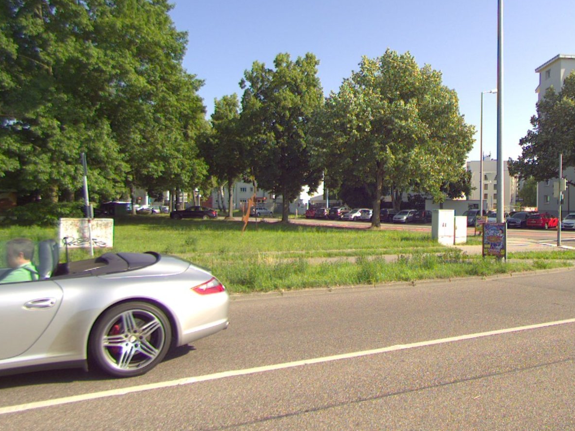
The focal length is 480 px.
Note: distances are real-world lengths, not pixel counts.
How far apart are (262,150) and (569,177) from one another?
5141cm

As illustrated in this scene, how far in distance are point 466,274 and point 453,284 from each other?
4.52 feet

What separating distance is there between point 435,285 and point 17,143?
29.3 metres

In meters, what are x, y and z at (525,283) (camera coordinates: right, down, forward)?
(4.96, 1.38, 9.48)

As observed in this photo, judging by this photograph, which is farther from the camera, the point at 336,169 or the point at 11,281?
the point at 336,169

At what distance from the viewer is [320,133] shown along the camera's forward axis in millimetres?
33005

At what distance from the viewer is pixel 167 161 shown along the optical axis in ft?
124

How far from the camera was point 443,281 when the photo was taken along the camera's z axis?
33.1 feet

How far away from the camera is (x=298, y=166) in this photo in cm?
3846

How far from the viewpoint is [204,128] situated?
49804 millimetres

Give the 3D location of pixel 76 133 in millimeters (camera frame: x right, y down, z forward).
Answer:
(-13020, -4981, 32368)

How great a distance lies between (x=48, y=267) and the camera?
4.49 meters

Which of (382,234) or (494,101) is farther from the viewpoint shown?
(382,234)

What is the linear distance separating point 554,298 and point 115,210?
5010 centimetres

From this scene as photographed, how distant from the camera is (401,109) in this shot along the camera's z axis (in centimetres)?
2712

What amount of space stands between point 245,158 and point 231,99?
21.9ft

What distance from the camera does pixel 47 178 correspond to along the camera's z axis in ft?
105

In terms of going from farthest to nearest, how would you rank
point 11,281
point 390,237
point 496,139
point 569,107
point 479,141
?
1. point 569,107
2. point 479,141
3. point 390,237
4. point 496,139
5. point 11,281

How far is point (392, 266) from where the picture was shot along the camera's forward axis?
10.6 meters

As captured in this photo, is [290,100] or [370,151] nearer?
[370,151]

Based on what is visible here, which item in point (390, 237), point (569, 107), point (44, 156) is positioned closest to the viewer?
point (390, 237)

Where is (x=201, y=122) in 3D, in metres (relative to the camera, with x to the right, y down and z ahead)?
(-9.36, -9.98, 55.23)

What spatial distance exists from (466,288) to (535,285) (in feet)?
4.96
